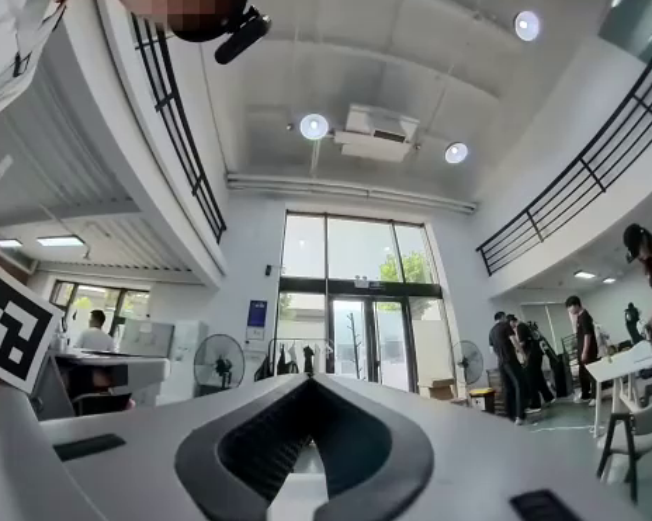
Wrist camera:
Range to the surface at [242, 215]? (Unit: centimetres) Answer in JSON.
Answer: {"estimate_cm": 420.3}
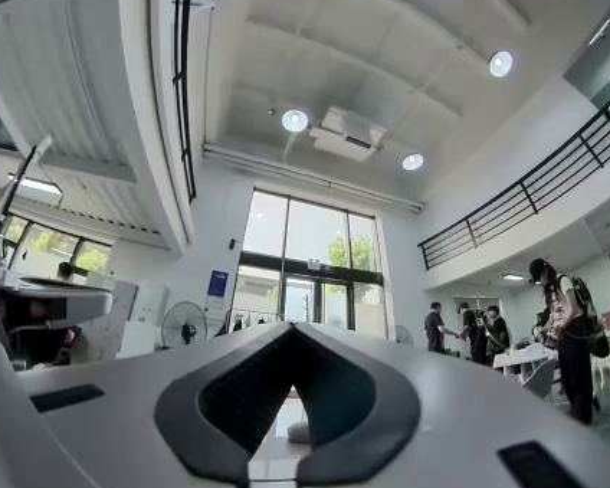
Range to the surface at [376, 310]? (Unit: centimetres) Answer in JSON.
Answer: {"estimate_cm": 480.9}
